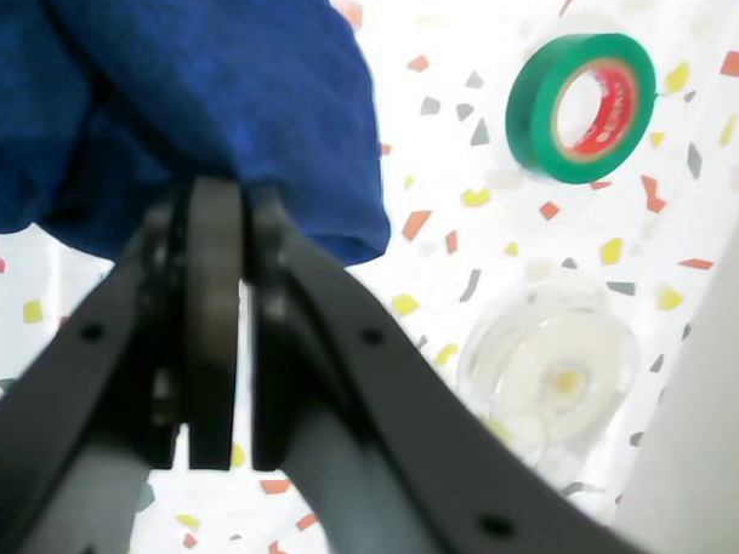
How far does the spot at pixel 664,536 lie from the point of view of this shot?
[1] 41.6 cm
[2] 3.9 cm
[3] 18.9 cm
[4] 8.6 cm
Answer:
[1] 41.6 cm
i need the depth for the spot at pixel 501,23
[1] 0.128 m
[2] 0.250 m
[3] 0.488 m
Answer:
[2] 0.250 m
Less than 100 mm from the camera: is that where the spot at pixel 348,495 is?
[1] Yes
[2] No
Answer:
[1] Yes
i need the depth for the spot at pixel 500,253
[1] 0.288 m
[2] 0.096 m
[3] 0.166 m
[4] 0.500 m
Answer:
[1] 0.288 m
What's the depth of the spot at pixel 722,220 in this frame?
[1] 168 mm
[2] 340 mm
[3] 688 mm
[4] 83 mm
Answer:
[2] 340 mm
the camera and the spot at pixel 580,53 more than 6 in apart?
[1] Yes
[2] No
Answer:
[1] Yes
